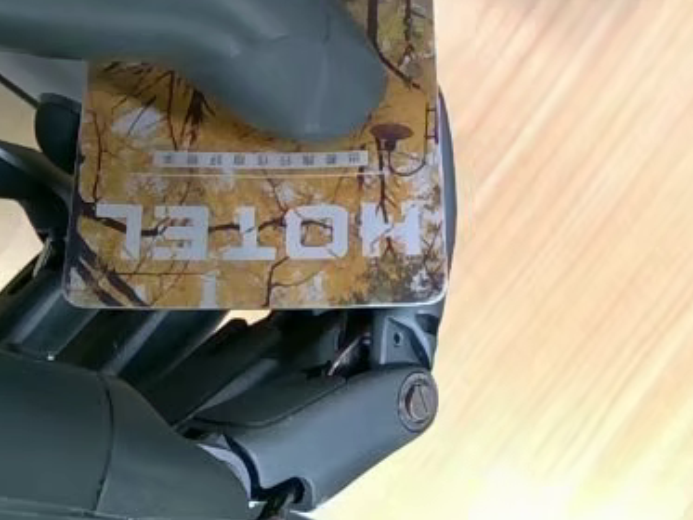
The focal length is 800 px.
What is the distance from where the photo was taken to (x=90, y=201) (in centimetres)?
12.4

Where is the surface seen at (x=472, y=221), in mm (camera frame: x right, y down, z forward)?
(44, -13, 277)

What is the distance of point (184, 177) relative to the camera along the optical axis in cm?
12.5

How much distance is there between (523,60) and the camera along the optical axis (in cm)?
26.3

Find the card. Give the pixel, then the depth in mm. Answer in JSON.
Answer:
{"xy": [231, 190], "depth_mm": 125}

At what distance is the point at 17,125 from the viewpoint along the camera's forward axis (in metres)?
0.22

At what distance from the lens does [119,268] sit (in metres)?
0.12

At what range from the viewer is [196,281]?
0.407 ft

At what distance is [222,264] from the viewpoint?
0.408ft

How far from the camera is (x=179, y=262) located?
0.12m

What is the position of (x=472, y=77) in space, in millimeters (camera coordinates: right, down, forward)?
(41, -60, 258)
